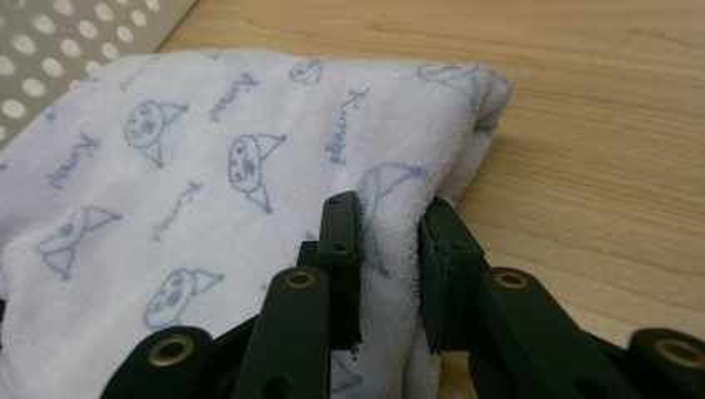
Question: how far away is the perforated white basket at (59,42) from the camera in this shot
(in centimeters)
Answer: 19.4 centimeters

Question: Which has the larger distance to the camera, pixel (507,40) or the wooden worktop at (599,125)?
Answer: pixel (507,40)

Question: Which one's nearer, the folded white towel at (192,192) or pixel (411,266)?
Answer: pixel (411,266)

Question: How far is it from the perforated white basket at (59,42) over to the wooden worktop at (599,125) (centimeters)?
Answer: 26.2 centimeters

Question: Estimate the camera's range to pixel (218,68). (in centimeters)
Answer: 14.8 centimeters

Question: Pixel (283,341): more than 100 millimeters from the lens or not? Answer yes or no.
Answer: no

